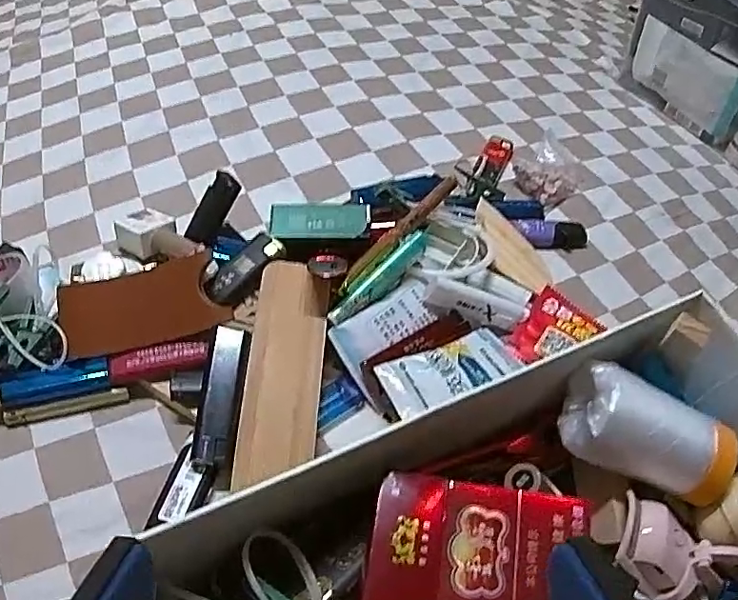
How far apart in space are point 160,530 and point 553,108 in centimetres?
58.9

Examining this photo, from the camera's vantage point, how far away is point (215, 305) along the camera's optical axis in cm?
33.2

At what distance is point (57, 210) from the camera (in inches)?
16.60

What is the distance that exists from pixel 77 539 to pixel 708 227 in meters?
0.587

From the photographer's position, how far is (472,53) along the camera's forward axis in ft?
2.160

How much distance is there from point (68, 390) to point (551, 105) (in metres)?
0.554

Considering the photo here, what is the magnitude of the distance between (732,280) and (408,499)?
42.3 centimetres

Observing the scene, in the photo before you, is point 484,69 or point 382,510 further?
point 484,69

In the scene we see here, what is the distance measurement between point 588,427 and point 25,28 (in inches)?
30.94

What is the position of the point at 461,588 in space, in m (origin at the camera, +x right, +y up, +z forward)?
(0.034, -0.101, 0.188)

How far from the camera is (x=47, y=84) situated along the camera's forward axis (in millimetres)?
533

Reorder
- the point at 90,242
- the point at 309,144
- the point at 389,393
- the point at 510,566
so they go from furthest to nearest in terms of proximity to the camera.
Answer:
the point at 309,144 → the point at 90,242 → the point at 389,393 → the point at 510,566

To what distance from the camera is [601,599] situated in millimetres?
86

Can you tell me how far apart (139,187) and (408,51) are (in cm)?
35.5

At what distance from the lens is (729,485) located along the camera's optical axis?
0.236m

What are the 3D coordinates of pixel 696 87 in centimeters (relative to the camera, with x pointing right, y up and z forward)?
(39.9, 27.6, 60.8)

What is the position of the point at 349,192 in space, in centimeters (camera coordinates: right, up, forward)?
(-1.4, 8.5, 45.6)

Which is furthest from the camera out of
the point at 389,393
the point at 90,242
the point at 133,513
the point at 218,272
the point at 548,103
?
the point at 548,103

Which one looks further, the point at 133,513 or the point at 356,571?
the point at 133,513

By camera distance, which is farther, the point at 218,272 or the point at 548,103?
the point at 548,103

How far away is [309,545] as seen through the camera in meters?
0.214

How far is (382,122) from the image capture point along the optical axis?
534mm

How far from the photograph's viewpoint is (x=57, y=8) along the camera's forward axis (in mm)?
656
